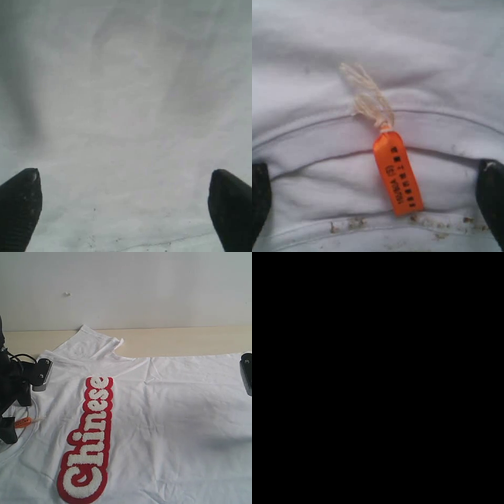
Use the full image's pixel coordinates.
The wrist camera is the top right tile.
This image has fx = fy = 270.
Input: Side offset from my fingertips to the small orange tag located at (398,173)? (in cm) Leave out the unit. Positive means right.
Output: +1
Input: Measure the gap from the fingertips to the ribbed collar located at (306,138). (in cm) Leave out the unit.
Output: 4
